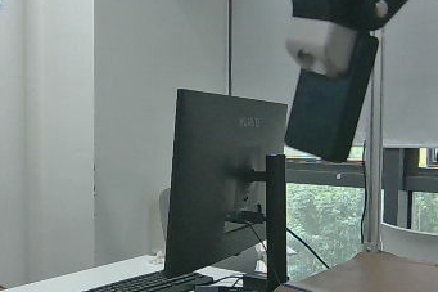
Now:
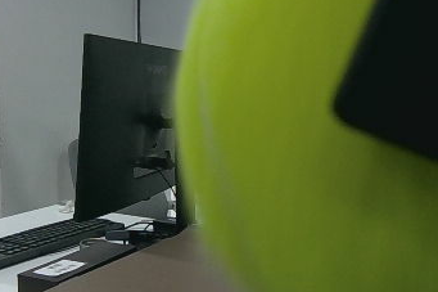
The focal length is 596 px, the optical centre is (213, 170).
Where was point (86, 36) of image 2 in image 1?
[179, 91]
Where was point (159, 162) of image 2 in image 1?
[250, 216]
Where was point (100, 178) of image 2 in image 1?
[191, 233]
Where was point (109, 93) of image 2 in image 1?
[201, 147]
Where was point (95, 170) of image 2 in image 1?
[186, 225]
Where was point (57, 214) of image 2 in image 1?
[147, 265]
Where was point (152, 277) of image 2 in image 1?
out of view
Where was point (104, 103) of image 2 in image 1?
[196, 157]
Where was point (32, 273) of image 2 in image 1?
out of view
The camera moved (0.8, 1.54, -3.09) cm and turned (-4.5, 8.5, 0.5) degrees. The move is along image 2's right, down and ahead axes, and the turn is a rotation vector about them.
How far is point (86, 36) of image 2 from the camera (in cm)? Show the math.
Same point in image 1: (179, 91)
Lens distortion: small
Without the rotation = (179, 91) rotated by (4.5, -8.5, -0.5) degrees = (87, 41)
Shift in y = 41 − 36 = 5 px, too small to triangulate
Depth by eye ≈ 96.7 cm
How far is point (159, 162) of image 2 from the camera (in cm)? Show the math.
Same point in image 1: (250, 216)
Lens distortion: small
Without the rotation = (250, 216) rotated by (4.5, -8.5, -0.5) degrees = (162, 169)
Shift in y = 169 − 162 = 7 px, too small to triangulate
Depth by eye ≈ 126.3 cm
